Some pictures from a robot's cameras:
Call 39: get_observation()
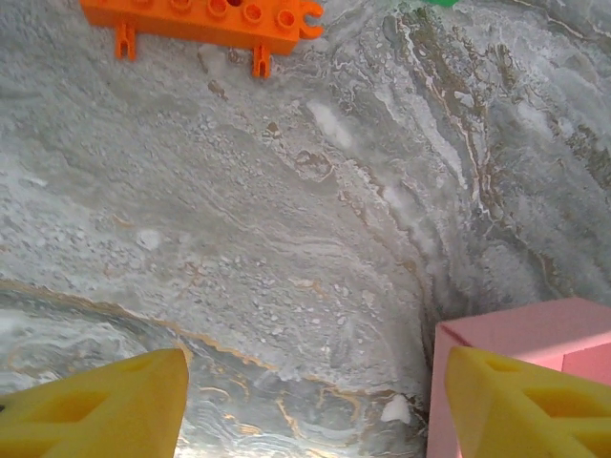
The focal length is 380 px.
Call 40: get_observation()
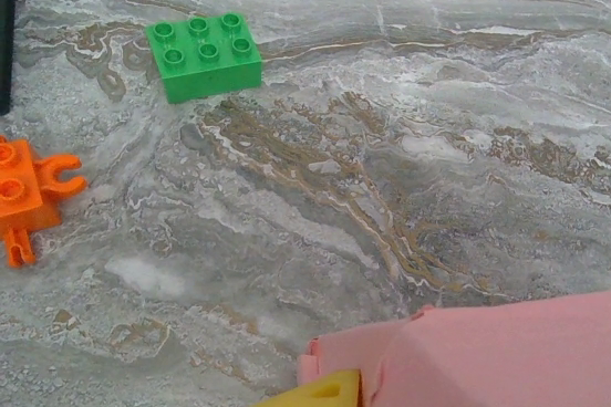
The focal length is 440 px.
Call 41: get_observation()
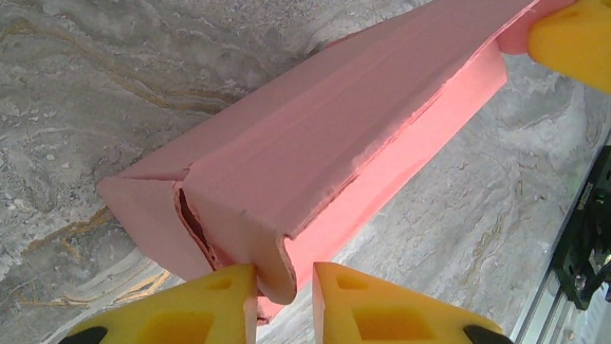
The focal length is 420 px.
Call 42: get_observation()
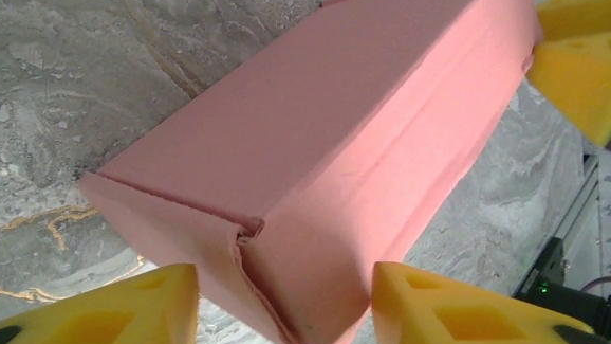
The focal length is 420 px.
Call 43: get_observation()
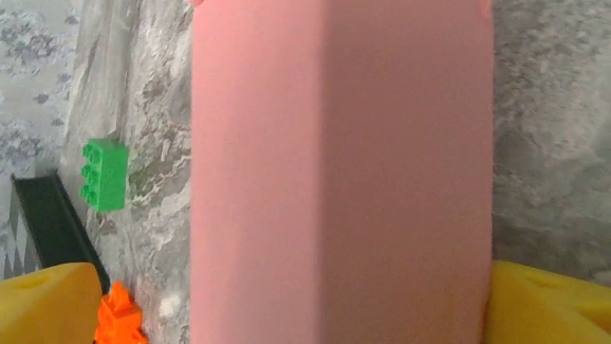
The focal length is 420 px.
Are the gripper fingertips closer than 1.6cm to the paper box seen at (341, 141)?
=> nope
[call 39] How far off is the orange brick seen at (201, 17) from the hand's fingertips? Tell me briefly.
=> About 16.1cm straight-line.
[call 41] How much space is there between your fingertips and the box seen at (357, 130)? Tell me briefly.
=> 3.9cm.
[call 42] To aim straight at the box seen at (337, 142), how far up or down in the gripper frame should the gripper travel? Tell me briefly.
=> Around 3.0cm up, I think.
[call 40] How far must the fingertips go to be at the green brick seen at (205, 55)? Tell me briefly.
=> About 17.7cm.
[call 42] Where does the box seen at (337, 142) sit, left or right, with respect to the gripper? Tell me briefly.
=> Pretty sure it's right.
